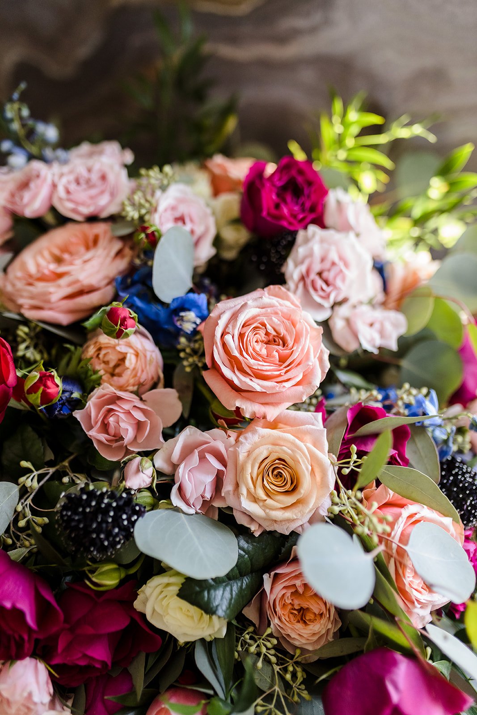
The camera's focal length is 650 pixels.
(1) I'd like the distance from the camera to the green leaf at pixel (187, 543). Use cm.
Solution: ~30 cm
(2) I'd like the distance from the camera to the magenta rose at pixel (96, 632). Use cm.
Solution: ~31 cm
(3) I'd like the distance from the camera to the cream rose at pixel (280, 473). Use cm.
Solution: ~32 cm
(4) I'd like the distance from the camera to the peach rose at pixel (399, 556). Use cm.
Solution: ~32 cm
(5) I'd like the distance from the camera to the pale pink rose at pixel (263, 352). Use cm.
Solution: ~32 cm
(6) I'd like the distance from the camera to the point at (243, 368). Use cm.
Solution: ~32 cm
